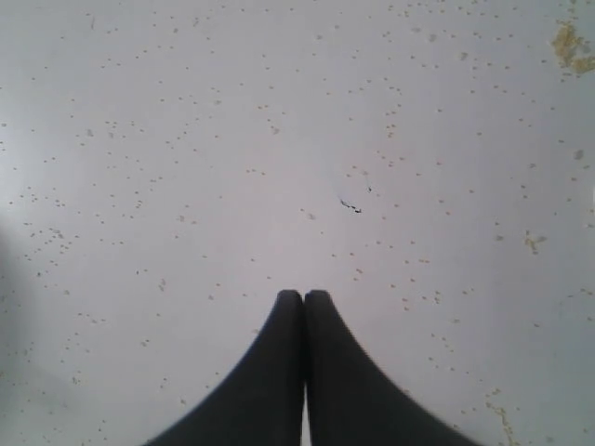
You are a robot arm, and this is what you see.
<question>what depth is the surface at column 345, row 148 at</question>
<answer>roughly 30.0 cm</answer>
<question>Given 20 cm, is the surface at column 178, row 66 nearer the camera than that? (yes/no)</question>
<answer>no</answer>
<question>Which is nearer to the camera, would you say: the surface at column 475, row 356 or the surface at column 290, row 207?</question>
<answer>the surface at column 475, row 356</answer>
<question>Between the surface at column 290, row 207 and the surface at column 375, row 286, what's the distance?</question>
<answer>roughly 7.6 cm</answer>
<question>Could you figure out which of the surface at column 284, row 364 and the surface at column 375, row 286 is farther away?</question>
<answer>the surface at column 375, row 286</answer>
